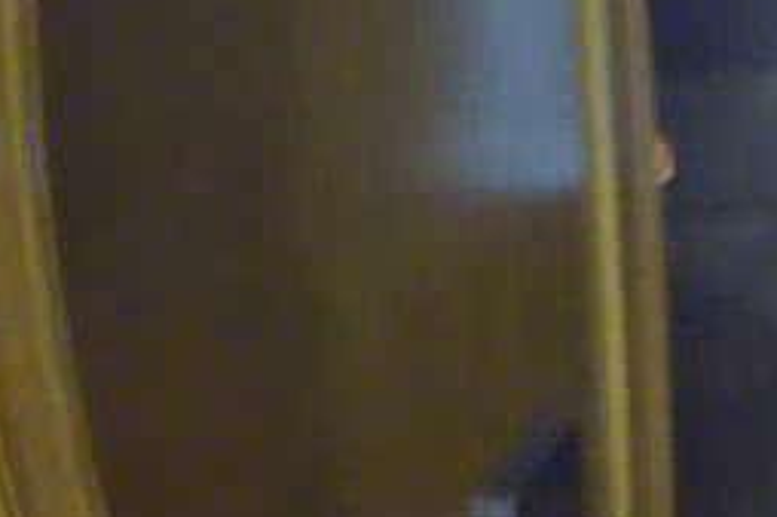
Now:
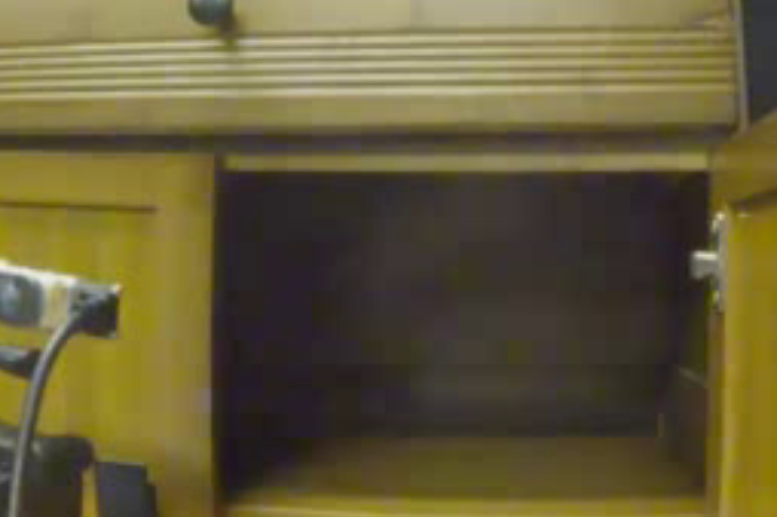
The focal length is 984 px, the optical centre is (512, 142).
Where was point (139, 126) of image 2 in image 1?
out of view
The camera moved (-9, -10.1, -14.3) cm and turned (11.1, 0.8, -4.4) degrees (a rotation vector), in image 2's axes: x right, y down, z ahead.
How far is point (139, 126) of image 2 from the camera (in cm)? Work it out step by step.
In image 1: out of view, so can't triangulate
Depth by eye ≈ 52.4 cm
